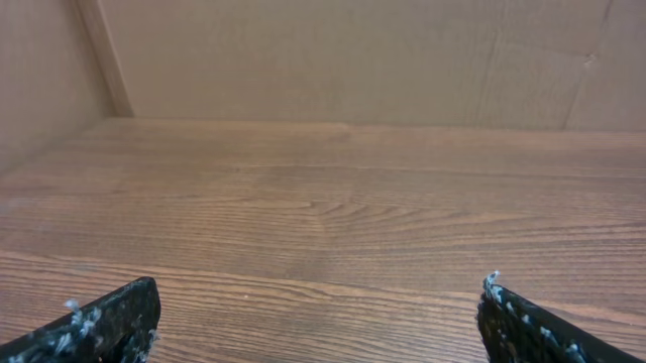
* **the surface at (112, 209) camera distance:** 41cm.
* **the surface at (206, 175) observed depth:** 47cm.
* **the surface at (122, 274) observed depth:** 32cm.
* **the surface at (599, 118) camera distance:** 55cm.
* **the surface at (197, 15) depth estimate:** 56cm.
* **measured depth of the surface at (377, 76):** 57cm.
